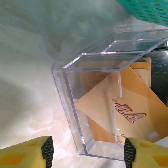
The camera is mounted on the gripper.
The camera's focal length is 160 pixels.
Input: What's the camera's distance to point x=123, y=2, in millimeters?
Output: 151 millimeters
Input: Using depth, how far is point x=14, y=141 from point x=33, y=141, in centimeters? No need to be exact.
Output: 3 centimeters
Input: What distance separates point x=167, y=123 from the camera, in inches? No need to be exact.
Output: 5 inches
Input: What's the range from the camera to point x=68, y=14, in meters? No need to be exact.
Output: 0.12 meters
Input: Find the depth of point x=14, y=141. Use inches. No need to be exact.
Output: 4 inches
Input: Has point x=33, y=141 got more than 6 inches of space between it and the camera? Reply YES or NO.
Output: NO
